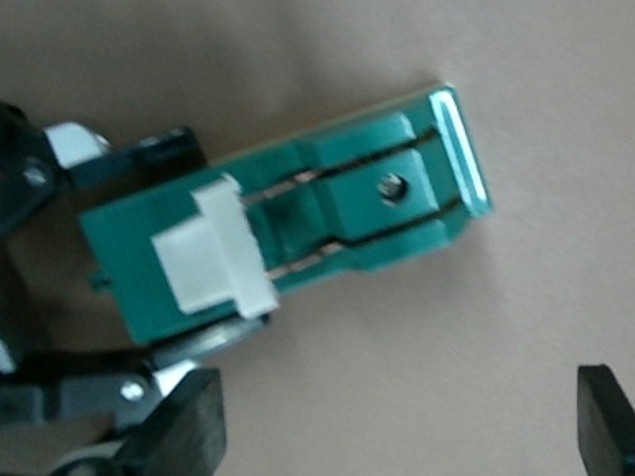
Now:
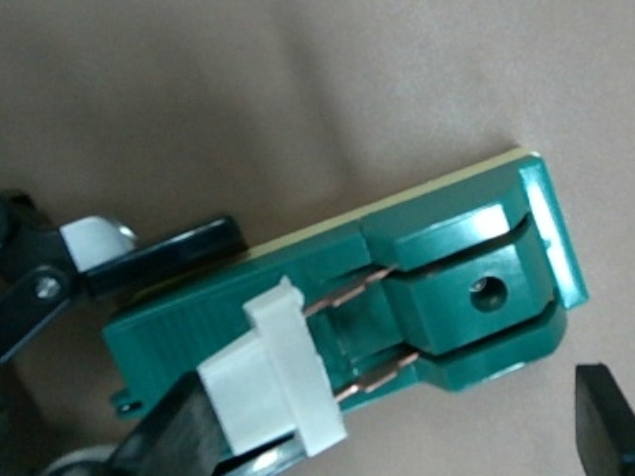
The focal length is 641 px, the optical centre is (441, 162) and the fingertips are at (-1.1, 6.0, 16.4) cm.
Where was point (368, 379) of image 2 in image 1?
[297, 261]
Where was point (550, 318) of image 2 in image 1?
[450, 215]
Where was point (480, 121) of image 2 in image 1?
[407, 58]
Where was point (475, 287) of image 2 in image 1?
[384, 185]
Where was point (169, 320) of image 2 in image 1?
[136, 213]
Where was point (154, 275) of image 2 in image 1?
[123, 173]
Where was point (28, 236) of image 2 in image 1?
[20, 135]
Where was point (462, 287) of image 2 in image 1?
[373, 185]
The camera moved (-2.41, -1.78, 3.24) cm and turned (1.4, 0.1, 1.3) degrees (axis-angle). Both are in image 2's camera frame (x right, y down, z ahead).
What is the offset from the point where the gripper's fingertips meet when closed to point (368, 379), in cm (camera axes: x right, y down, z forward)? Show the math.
Same point in image 1: (297, 261)
Lens distortion: small
Without the rotation = (297, 261) rotated by (-1.4, -0.1, -1.3) degrees = (298, 280)
Disparity in y = 280 - 379 = -99 px
Pixels from centre = 280 - 162 = 118 px
Depth = (focal length * move down - pixels from centre * move ahead) / disparity = (641 * (-1.78) - 118 * 3.24) / (-99) = (-1140.98 - 382.32) / (-99) = -1523.3 / (-99) = 15.4 cm
Right of the camera = (x - centre x) * depth / focal length = (368 - 441) * 15.4 / 641 = -1.8 cm
Down from the camera = (y - centre y) * depth / focal length = (379 - 162) * 15.4 / 641 = 5.2 cm
From the fingertips = (right, down, depth) - fingertips = (-1.8, 5.2, 15.4) - (-1.1, 6.0, 16.4) = (-0.7, -0.8, -1.0) cm
Between the fingers? yes
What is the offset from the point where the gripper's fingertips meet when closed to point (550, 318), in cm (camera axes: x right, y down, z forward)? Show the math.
Same point in image 1: (450, 215)
Lens distortion: small
Without the rotation = (450, 215) rotated by (-1.4, -0.1, -1.3) degrees = (450, 231)
Disparity in x = 450 - 550 = -100 px
Pixels from centre = 450 - 441 = 9 px
Depth = (focal length * move right - pixels from centre * move ahead) / disparity = (641 * (-2.41) - 9 * 3.24) / (-100) = (-1544.81 - 29.16) / (-100) = -1573.97 / (-100) = 15.7 cm
Right of the camera = (x - centre x) * depth / focal length = (550 - 441) * 15.7 / 641 = 2.7 cm
Down from the camera = (y - centre y) * depth / focal length = (318 - 162) * 15.7 / 641 = 3.8 cm
From the fingertips = (right, down, depth) - fingertips = (2.7, 3.8, 15.7) - (-1.1, 6.0, 16.4) = (3.8, -2.2, -0.7) cm
Between the fingers? no
